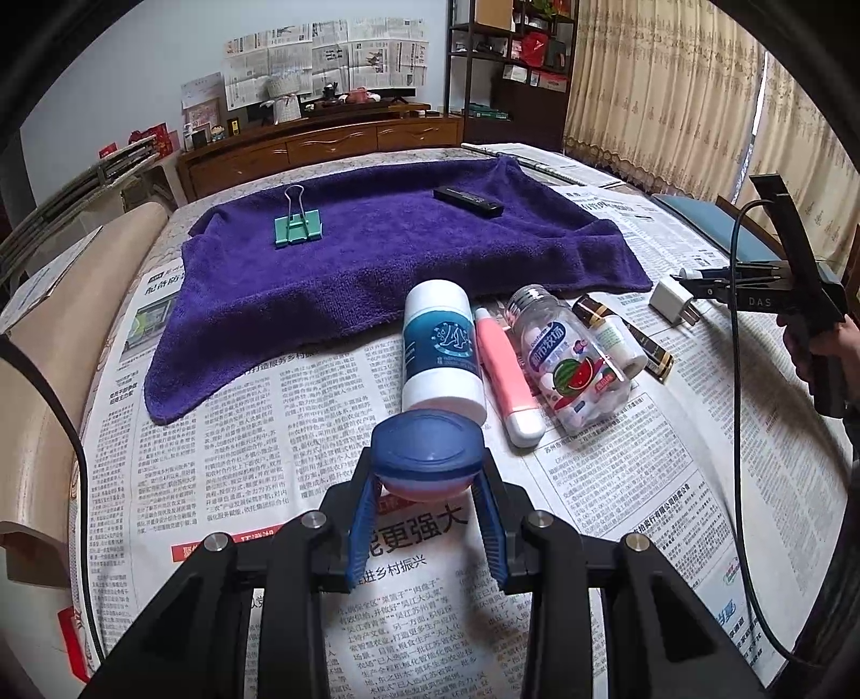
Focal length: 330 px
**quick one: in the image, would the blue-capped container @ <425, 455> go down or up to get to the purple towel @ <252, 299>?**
up

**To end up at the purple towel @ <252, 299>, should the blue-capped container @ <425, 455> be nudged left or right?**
left

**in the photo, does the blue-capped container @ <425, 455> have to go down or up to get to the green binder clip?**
up

